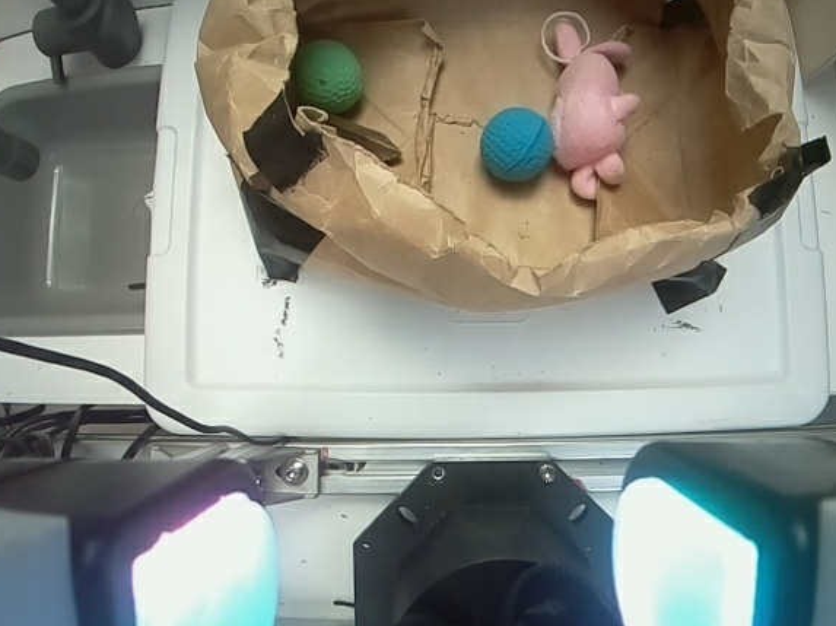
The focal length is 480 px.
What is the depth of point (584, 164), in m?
0.272
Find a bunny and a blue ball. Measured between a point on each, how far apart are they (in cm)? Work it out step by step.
Bunny: pixel (593, 108), depth ≈ 25.3 cm
Blue ball: pixel (517, 143), depth ≈ 25.4 cm
Gap in the image plane ≈ 4.5 cm
Depth gap = 25.4 - 25.3 = 0.1 cm
Straight-line distance = √(gap in the image plane² + depth gap²) = √(4.5² + 0.1²) = 4.5 cm
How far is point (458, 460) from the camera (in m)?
0.269
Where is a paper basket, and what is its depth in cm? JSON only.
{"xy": [463, 247], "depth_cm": 15.6}
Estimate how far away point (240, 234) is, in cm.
28.7
